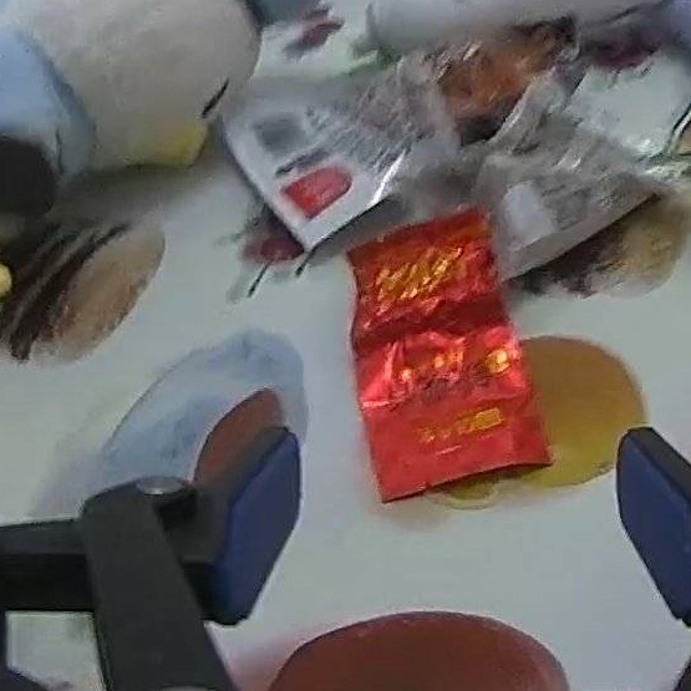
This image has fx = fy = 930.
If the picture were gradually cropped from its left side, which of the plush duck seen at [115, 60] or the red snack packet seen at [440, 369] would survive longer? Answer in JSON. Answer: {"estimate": "the red snack packet"}
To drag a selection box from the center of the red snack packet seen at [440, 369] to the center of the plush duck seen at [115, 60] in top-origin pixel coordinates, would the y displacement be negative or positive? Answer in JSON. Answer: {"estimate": "negative"}
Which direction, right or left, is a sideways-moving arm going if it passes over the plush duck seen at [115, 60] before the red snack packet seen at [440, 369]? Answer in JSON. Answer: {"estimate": "right"}
